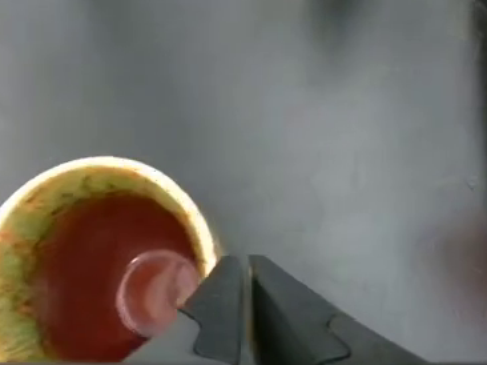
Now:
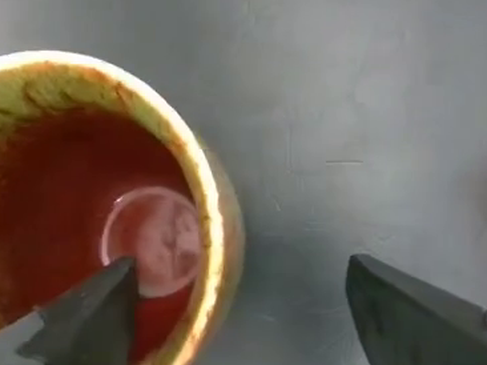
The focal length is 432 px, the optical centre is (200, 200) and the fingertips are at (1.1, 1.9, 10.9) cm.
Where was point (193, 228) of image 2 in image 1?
[189, 282]
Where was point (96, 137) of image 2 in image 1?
[123, 213]
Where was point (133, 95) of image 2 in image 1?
[156, 184]
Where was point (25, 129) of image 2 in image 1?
[77, 207]
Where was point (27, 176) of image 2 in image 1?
[72, 241]
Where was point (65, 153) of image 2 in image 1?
[101, 224]
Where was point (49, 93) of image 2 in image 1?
[100, 183]
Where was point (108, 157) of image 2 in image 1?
[130, 227]
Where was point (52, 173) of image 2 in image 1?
[89, 239]
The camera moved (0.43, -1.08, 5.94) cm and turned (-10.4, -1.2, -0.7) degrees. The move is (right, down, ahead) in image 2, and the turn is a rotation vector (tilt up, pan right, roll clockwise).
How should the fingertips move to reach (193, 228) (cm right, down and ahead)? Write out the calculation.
Match in image 1: (189, 282)
Lens distortion: small
Corrected for the turn = (189, 282) rotated by (10.4, 1.2, 0.7) degrees = (198, 203)
Parallax in y = 203 - 228 = -25 px
Pixels from centre = 203 - 200 = 3 px
Depth = (focal length * move down - pixels from centre * move ahead) / parallax = (432 * (-1.08) - 3 * 5.94) / (-25) = (-466.56 - 17.82) / (-25) = -484.38 / (-25) = 19.4 cm
Right of the camera = (x - centre x) * depth / focal length = (193 - 200) * 19.4 / 432 = -0.3 cm
Down from the camera = (y - centre y) * depth / focal length = (228 - 200) * 19.4 / 432 = 1.3 cm
Offset = (right, down, depth) - fingertips = (-0.3, 1.3, 19.4) - (1.1, 1.9, 10.9) = (-1.4, -0.6, 8.5) cm
Is that point where the fingertips would close? no
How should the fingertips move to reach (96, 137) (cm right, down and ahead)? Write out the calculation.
Match in image 1: (123, 213)
Lens distortion: small
Corrected for the turn = (123, 213) rotated by (10.4, 1.2, 0.7) degrees = (132, 133)
Parallax in x = 132 - 96 = 36 px
Pixels from centre = 132 - 200 = -68 px
Depth = (focal length * move right - pixels from centre * move ahead) / parallax = (432 * 0.43 - (-68) * 5.94) / 36 = (185.76 - (-403.92)) / 36 = 589.68 / 36 = 16.4 cm
Right of the camera = (x - centre x) * depth / focal length = (96 - 200) * 16.4 / 432 = -3.9 cm
Down from the camera = (y - centre y) * depth / focal length = (137 - 200) * 16.4 / 432 = -2.4 cm
Offset = (right, down, depth) - fingertips = (-3.9, -2.4, 16.4) - (1.1, 1.9, 10.9) = (-5.0, -4.3, 5.5) cm
Is that point where the fingertips would close? no
